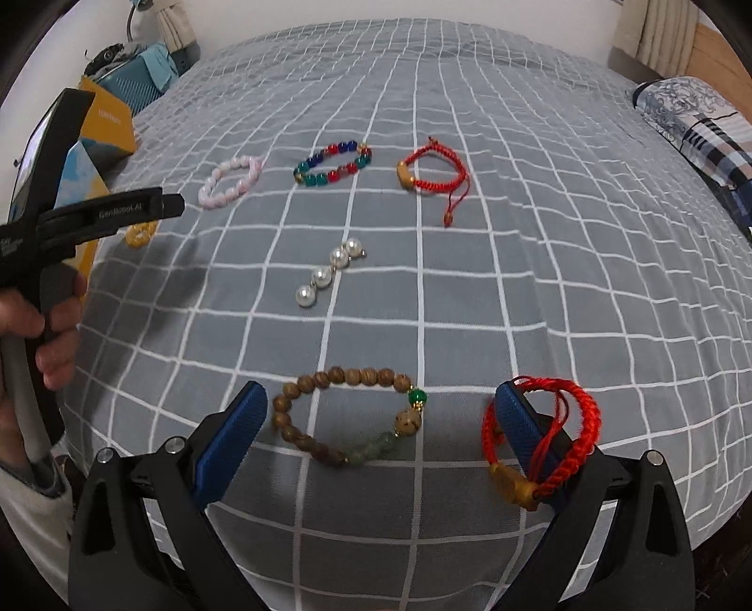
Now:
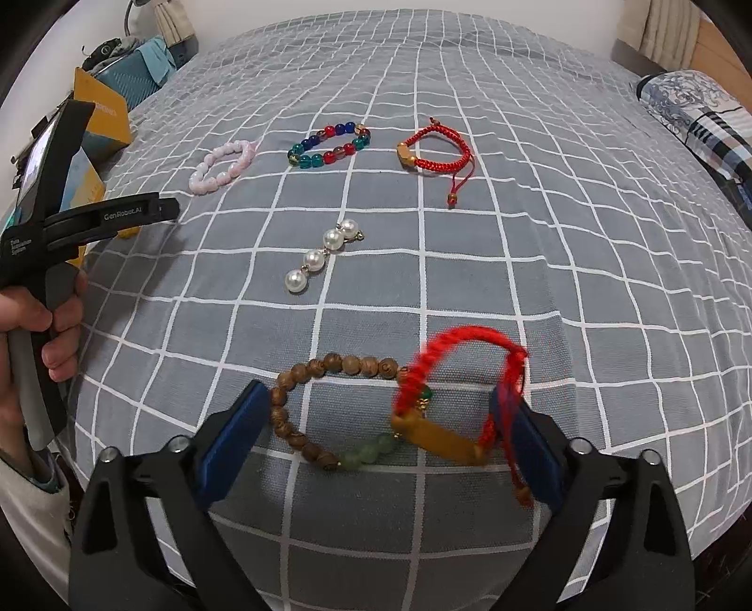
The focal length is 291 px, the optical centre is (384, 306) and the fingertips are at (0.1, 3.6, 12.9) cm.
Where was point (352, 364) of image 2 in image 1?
[354, 376]
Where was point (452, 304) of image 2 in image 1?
[447, 317]
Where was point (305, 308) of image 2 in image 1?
[314, 320]
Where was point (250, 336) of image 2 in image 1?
[263, 345]
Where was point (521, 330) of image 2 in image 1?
[510, 340]
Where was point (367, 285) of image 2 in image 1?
[371, 300]
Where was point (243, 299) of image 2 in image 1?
[256, 312]
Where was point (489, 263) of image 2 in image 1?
[481, 279]
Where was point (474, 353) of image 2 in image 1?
[466, 361]
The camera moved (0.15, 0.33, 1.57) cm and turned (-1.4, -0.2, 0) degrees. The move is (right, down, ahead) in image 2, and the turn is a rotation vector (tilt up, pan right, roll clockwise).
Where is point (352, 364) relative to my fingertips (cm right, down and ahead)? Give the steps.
In image 1: (354, 376)
Lens distortion: small
Without the rotation = (354, 376) rotated by (1.4, 0.2, 0) degrees = (355, 368)
Disparity in y = 368 - 364 = 4 px, too small to triangulate
Depth ≈ 12.0 cm
Right of the camera = (x - centre x) * depth / focal length = (352 - 384) * 12.0 / 291 = -1.3 cm
Down from the camera = (y - centre y) * depth / focal length = (364 - 306) * 12.0 / 291 = 2.4 cm
From the fingertips = (right, down, depth) - fingertips = (-1.3, 2.4, 12.0) - (0.1, 3.6, 12.9) = (-1.4, -1.2, -0.9) cm
Would closing now pinch that exact spot? maybe
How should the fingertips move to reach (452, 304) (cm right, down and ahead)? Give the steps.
In image 1: (447, 317)
Lens distortion: small
Without the rotation = (447, 317) rotated by (1.4, 0.2, 0) degrees = (448, 310)
Disparity in y = 310 - 304 = 6 px, too small to triangulate
Depth ≈ 13.9 cm
Right of the camera ≈ 3.4 cm
Down from the camera ≈ -0.1 cm
From the fingertips = (right, down, depth) - fingertips = (3.4, -0.1, 13.9) - (0.1, 3.6, 12.9) = (3.3, -3.7, 1.0) cm
Would closing now pinch that exact spot? no
